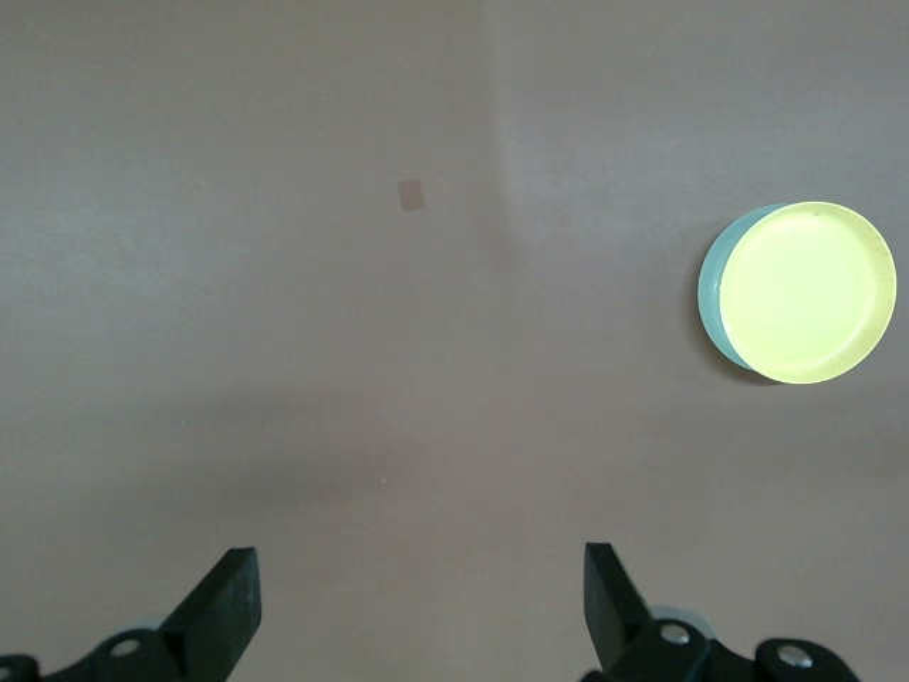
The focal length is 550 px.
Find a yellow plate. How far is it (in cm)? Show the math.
Location: (810, 276)
Opposite edges: (808, 202), (808, 382)
Apparent span = 382 - 202 = 180 px
True span: about 18.5 cm
Distance from the camera = focal length * true span / apparent span = 550 * 18.5 / 180 = 56.5 cm
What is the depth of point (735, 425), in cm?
60.8
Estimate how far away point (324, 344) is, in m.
0.583
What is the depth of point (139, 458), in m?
0.595
